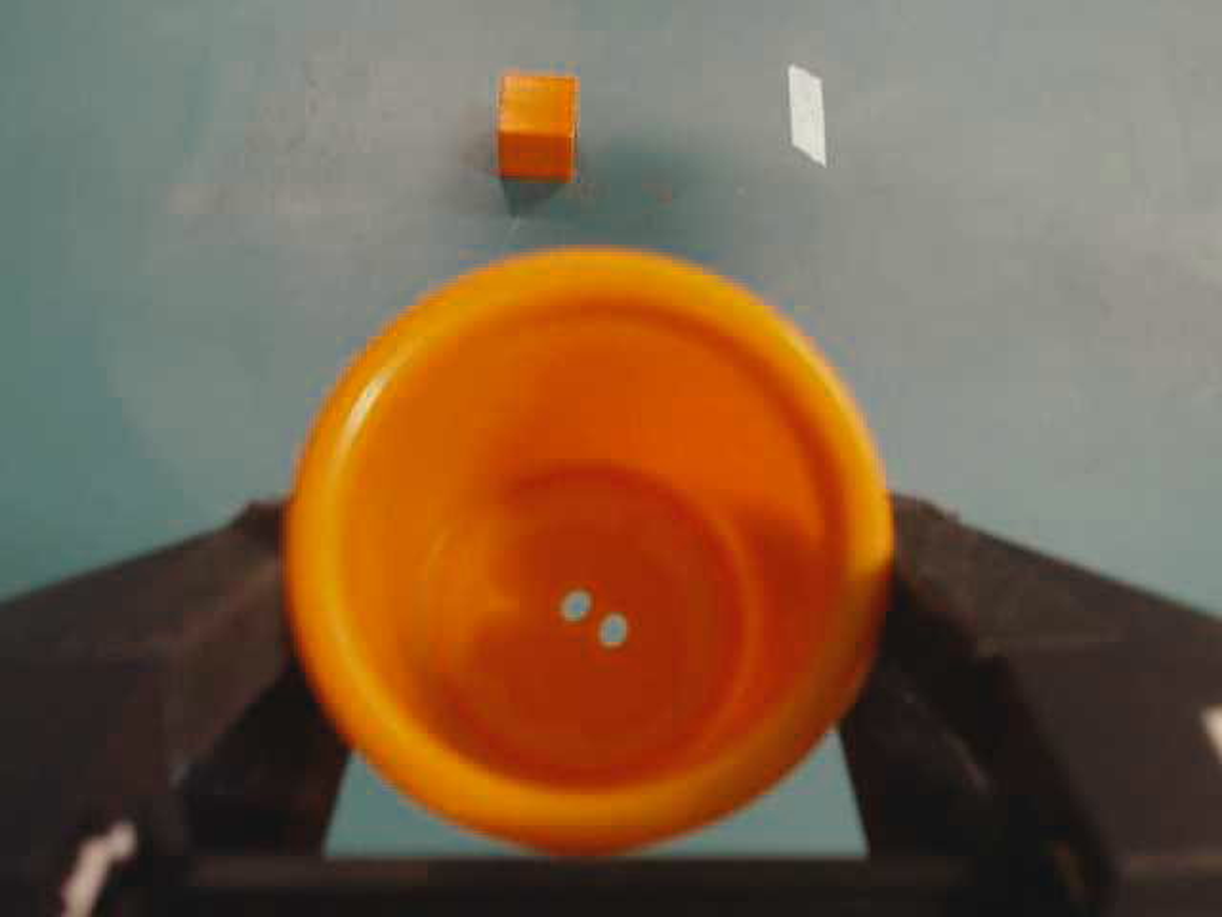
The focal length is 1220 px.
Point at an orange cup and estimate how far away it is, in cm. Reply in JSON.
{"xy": [589, 545], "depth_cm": 15.5}
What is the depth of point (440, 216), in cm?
41.6
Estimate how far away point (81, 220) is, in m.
0.411
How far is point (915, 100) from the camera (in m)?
0.441
